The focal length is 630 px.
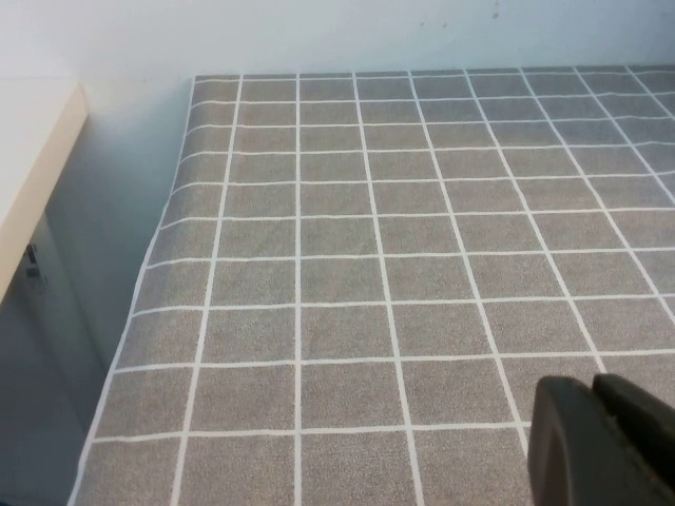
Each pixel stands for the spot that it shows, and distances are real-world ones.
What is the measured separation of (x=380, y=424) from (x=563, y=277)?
15.2 centimetres

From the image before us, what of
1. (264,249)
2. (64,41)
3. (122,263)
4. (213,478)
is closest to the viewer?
(213,478)

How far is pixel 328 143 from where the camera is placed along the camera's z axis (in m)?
0.516

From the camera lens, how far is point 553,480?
99 mm

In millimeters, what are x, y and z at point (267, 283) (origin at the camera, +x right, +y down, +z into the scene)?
(-40, 13, 388)

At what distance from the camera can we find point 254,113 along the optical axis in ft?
1.845

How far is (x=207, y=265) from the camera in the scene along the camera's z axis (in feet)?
1.322

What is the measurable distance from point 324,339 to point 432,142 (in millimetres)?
228

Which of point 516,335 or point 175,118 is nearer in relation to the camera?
point 516,335

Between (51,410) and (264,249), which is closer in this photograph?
(264,249)

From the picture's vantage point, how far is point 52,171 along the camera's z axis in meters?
0.514

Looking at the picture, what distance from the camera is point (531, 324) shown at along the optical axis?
0.352m

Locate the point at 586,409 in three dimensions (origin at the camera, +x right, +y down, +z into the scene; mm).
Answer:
(38, 22, 95)

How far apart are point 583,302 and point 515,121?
0.714ft

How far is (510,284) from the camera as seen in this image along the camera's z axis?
0.378 metres

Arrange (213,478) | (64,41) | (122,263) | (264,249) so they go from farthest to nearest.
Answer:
(122,263) → (64,41) → (264,249) → (213,478)

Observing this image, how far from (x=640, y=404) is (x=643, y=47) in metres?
0.588

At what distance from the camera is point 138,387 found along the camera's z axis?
0.328 meters

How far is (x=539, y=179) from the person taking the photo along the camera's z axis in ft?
1.514

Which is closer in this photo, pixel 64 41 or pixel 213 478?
pixel 213 478

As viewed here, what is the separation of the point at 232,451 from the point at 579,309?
0.668 feet

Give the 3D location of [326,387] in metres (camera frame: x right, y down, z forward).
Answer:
(-0.004, 0.064, 0.324)

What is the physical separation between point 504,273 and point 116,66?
39.6cm
